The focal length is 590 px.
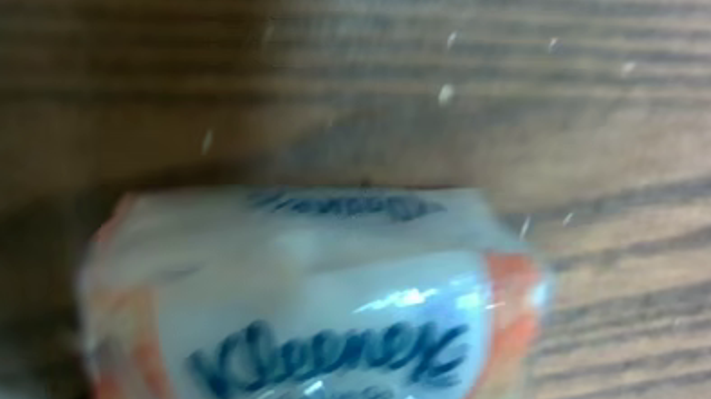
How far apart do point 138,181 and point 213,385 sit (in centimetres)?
2.9

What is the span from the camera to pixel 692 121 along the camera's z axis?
95mm

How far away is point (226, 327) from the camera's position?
2.50 inches

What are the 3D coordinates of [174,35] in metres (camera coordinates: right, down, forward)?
(-0.022, -0.020, 0.070)

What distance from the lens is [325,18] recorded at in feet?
0.24

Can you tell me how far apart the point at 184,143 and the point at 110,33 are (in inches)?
0.64

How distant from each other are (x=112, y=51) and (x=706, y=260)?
102mm

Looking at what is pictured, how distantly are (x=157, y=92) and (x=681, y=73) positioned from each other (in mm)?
74

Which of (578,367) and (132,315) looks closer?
(132,315)

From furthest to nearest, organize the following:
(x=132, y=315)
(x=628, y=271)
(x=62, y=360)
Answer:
1. (x=628, y=271)
2. (x=62, y=360)
3. (x=132, y=315)

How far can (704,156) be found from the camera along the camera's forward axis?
0.10 meters

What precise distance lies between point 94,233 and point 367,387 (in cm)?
4.2

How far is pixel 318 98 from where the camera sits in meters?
0.08

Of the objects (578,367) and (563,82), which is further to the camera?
(578,367)

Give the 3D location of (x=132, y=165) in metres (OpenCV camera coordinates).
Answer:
(-0.030, -0.005, 0.075)

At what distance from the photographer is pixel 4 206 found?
0.237ft

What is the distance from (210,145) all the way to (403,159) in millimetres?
27

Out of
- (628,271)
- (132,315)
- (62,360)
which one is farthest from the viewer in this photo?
(628,271)

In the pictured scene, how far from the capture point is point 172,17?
0.226 ft

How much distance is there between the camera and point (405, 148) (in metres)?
0.08

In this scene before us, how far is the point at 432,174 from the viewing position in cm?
8.7

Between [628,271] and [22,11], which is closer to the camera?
[22,11]

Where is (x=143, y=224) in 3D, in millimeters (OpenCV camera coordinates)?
(-26, 3, 68)
